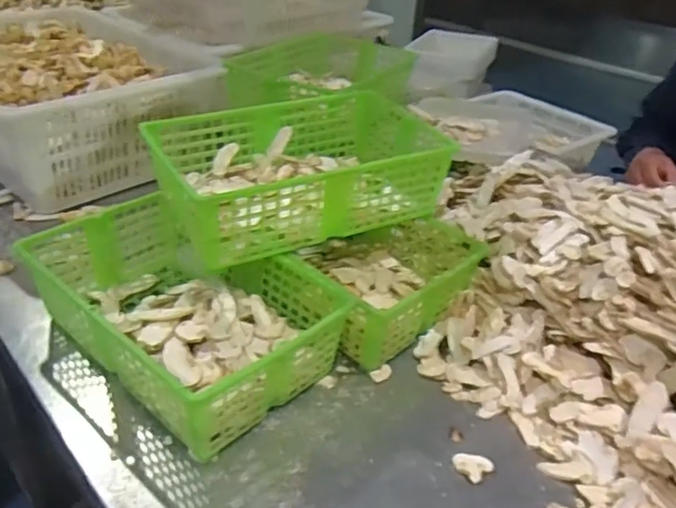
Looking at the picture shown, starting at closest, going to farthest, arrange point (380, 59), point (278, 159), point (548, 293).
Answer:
point (548, 293) → point (278, 159) → point (380, 59)

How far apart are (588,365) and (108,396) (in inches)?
20.72

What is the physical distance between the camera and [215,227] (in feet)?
2.094

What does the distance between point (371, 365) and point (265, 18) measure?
701 millimetres

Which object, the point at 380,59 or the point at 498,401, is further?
the point at 380,59

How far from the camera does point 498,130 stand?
1.036m

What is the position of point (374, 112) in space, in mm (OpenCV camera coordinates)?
(54, -208, 894)

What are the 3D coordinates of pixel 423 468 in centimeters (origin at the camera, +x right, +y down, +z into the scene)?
(8.5, 21.0, 59.6)

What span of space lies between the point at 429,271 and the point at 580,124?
1.180 metres

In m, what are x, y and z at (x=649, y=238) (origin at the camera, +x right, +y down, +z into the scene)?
(0.349, -0.017, 0.682)

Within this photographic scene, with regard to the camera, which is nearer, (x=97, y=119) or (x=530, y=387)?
(x=530, y=387)

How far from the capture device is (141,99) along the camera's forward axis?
0.936 metres

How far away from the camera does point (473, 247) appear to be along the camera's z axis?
766 mm

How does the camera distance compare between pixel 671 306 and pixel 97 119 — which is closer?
pixel 671 306

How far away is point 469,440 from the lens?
0.634m

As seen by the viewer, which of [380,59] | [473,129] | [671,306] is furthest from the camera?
[380,59]

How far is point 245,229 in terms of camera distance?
2.189 ft

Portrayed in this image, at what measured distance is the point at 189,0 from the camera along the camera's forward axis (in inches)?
47.49

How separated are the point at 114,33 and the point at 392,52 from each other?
0.541m

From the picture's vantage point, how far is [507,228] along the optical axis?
2.443 feet

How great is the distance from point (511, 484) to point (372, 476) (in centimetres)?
13.8

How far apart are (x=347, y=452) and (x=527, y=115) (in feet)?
4.806

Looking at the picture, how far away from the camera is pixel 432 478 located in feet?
1.926
